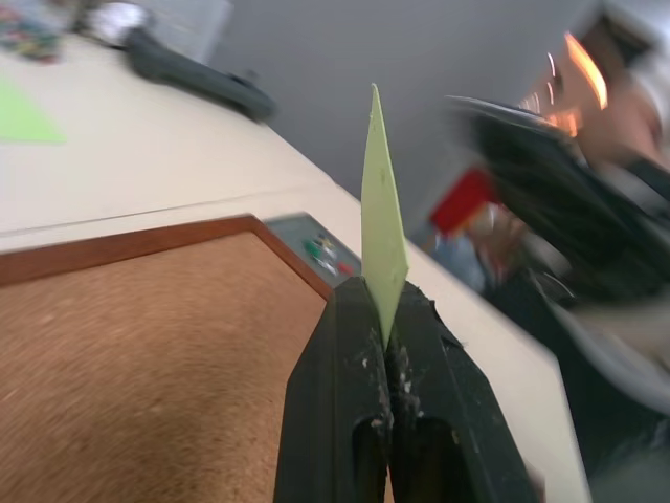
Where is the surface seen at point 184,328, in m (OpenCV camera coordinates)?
(-0.077, 0.038, 0.210)

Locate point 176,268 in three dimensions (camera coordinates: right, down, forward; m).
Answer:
(-0.093, 0.008, 0.241)

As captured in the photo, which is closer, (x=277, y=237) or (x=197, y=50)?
(x=277, y=237)

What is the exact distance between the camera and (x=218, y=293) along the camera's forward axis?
24.5 cm

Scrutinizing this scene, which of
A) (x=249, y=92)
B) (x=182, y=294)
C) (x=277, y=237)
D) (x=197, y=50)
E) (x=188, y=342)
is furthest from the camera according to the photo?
(x=197, y=50)

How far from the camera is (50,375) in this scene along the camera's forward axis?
0.154 metres

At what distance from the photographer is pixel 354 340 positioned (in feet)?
0.216

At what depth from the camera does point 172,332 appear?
0.203m

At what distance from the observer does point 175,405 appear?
0.174 meters

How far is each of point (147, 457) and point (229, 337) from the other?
0.079 metres

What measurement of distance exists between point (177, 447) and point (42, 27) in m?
0.389

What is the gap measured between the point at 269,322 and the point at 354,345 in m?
0.195

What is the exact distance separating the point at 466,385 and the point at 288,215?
36.5 centimetres

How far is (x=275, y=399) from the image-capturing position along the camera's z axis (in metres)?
0.208

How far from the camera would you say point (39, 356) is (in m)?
0.157

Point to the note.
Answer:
(383,220)

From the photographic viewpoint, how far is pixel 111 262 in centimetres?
21.5
